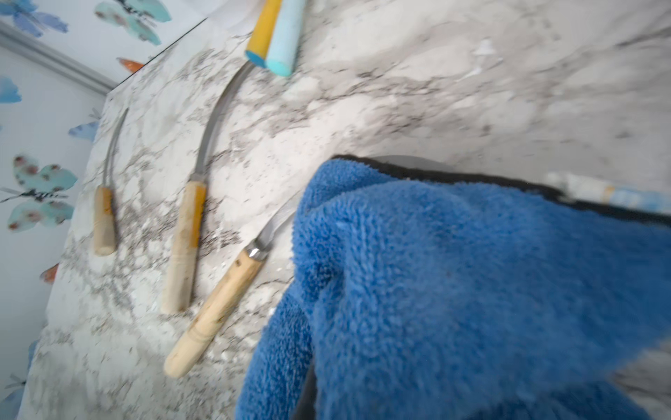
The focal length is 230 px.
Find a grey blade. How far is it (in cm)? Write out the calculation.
Pixel: (264, 239)
Edge pixels: (259, 248), (299, 190)
Size in pixels = √((299 − 259)² + (248 − 190)²) = 70 px
True size ≈ 5.6 cm
Depth = focal length × true size / size in pixels = 230 × 5.6 / 70 = 18.4 cm
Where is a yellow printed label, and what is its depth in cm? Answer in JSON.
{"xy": [199, 200], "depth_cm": 25.5}
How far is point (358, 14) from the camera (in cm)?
21.0
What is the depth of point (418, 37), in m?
0.175
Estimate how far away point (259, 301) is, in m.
0.198
